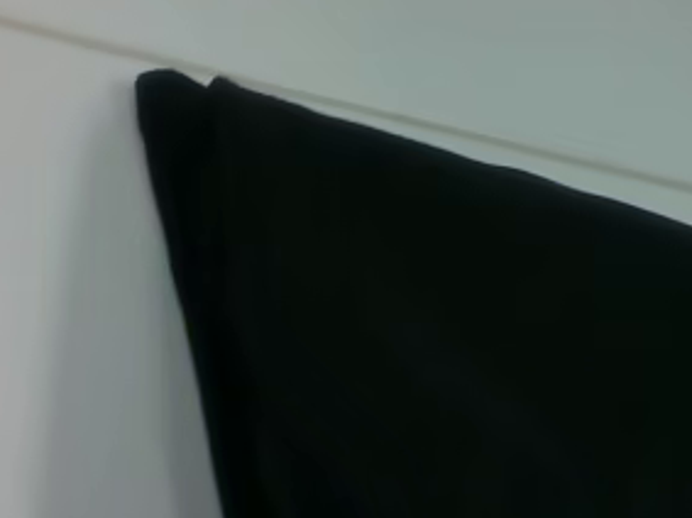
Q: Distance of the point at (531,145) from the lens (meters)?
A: 0.484
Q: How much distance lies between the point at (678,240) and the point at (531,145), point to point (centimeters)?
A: 5.7
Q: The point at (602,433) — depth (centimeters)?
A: 36.8
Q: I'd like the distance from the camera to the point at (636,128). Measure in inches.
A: 21.1
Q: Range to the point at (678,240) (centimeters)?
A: 47.3
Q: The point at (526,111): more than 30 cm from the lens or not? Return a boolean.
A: True
